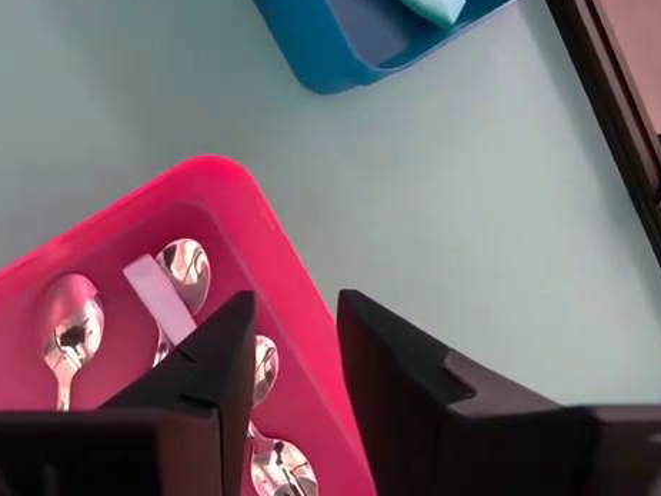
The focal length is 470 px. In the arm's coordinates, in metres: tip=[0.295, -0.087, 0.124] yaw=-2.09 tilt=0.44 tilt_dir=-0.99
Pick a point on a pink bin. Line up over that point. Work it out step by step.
Pink bin: pixel (280, 253)
Spot straight below the gripper: (230, 289)
Error right in the image ~ 0.013 m
Error up in the image ~ 0.017 m
Image right, in the arm's axes = (cos(yaw), sin(yaw)) = (cos(-2.09), sin(-2.09)) = (-0.496, -0.868)
Image up, in the arm's axes = (-sin(yaw), cos(yaw)) = (0.868, -0.496)
Move = error right * image right + error up * image up = 0.013 * (-0.496, -0.868) + 0.017 * (0.868, -0.496) = (0.008, -0.020) m
Target = tip + move = (0.295, -0.087) + (0.008, -0.020) = (0.303, -0.107) m
Distance to move = sqrt(0.008**2 + (-0.020)**2) = 0.022 m
Lined up before the move (within 0.02 m)? 0.022 >= 0.02, so no
